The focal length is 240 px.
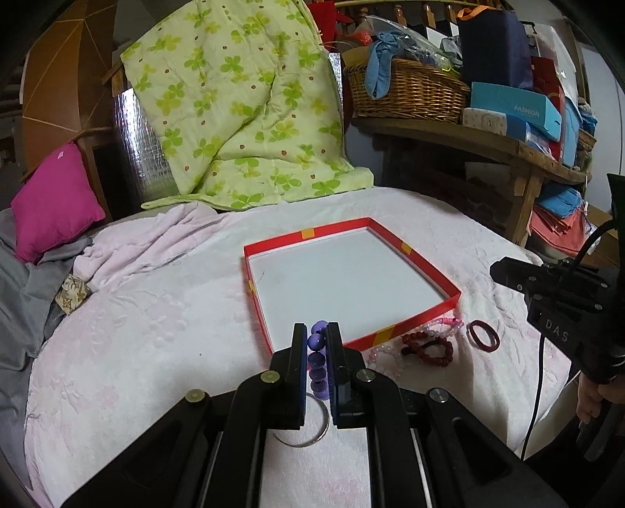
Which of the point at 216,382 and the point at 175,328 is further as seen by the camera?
the point at 175,328

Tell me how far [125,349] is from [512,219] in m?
0.989

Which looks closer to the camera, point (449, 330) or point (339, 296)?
point (449, 330)

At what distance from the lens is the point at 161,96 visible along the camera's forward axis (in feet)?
2.024

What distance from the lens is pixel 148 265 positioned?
49.3 centimetres

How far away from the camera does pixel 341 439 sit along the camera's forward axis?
186 mm

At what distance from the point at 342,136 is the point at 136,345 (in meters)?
1.009

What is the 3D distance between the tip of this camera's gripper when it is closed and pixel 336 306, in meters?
0.198

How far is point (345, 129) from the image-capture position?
100.5 centimetres

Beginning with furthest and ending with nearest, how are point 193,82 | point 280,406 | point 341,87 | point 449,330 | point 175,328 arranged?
point 341,87 → point 193,82 → point 175,328 → point 449,330 → point 280,406

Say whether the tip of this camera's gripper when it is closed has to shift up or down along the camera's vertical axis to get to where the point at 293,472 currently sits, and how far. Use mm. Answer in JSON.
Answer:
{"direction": "down", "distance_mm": 153}

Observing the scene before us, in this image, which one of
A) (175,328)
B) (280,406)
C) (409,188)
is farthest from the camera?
(409,188)

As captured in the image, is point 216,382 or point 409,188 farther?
point 409,188

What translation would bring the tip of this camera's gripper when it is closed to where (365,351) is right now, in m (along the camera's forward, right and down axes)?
(0.133, 0.062, 0.063)

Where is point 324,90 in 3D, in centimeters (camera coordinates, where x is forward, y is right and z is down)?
(80.2, 5.3, -74.7)

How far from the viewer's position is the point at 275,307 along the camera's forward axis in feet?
1.086

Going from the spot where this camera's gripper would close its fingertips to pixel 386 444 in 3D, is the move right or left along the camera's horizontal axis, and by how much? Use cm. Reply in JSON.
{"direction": "right", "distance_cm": 1.7}

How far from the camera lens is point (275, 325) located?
11.99 inches

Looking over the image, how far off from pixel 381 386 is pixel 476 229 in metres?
0.606

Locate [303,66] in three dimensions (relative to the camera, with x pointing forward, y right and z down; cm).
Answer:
(72.3, -3.6, -82.9)

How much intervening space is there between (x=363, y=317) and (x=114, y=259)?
0.605 m

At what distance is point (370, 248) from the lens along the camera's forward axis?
1.426 feet

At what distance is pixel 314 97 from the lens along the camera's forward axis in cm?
81.4

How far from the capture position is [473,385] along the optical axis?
20.4 centimetres

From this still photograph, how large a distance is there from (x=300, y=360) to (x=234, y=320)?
10.47 inches

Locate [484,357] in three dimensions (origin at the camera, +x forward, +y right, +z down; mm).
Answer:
(228, 216, 112)

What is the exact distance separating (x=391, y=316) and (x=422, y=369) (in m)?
0.085
